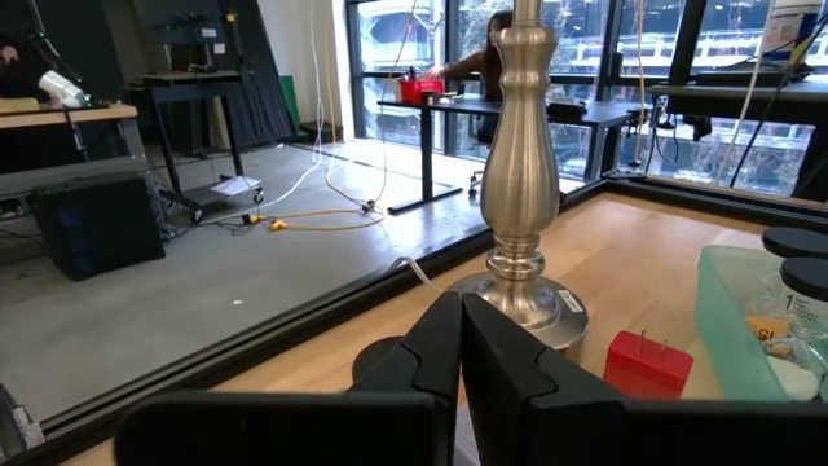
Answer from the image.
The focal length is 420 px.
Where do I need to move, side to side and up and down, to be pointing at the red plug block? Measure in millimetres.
right: 135 mm, then down: 111 mm
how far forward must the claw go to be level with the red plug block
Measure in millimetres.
about 123 mm
